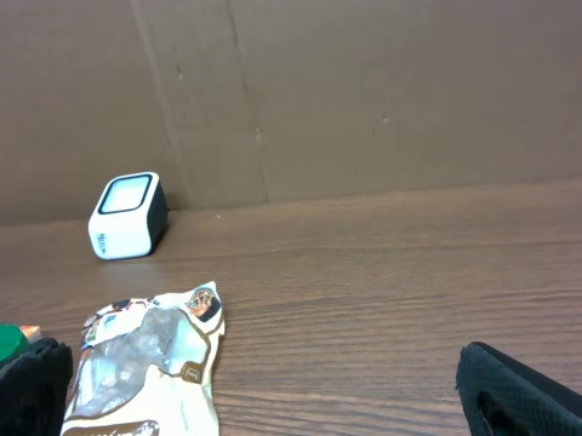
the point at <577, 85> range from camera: 50.5 centimeters
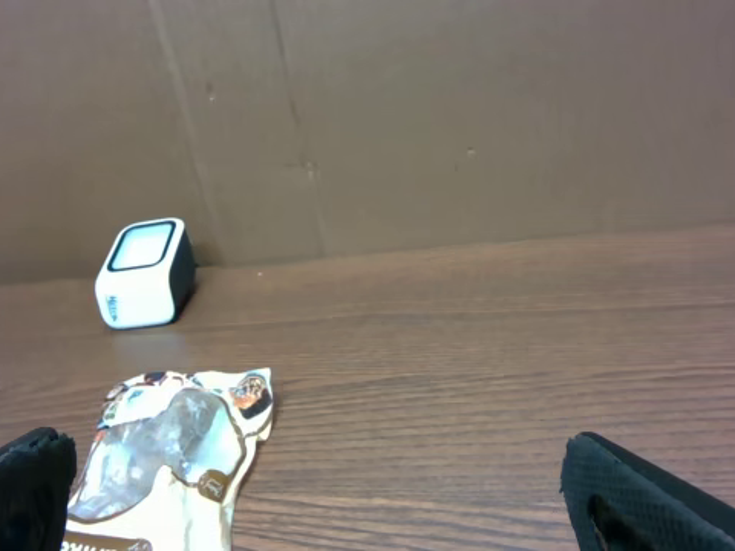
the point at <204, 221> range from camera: 66.4 centimeters
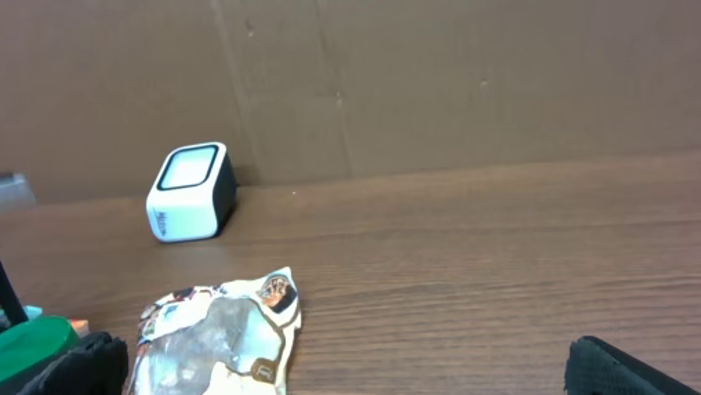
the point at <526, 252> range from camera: 41.4 centimeters
